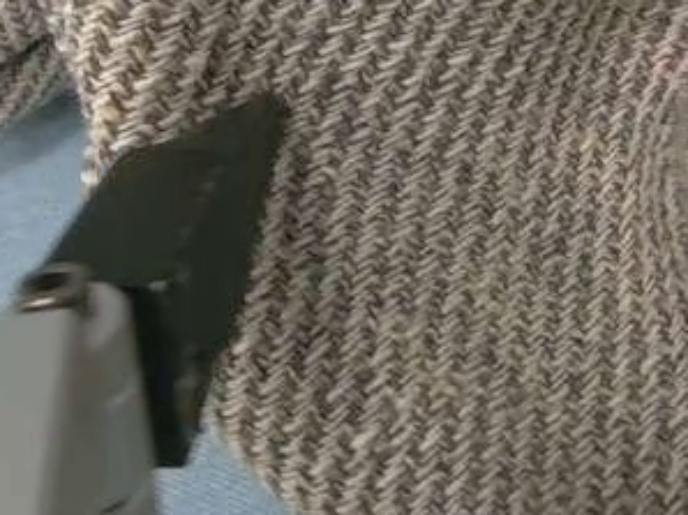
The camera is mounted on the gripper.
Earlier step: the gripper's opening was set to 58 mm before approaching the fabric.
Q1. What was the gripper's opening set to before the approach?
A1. The gripper's opening was set to 58 mm.

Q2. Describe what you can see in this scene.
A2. A chunky grey-brown knitted fabric fills most of the view, lying over a light blue surface. A gripper with a dark, angular tip and a grey body reaches in from the lower left, over the edge of the knit.

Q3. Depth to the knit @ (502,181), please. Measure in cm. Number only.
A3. 15.7

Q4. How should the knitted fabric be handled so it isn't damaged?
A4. Grip it gently over a broad area and avoid snagging or pulling on single loops of yarn.

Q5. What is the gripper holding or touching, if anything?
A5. It seems to be touching the knitted fabric.

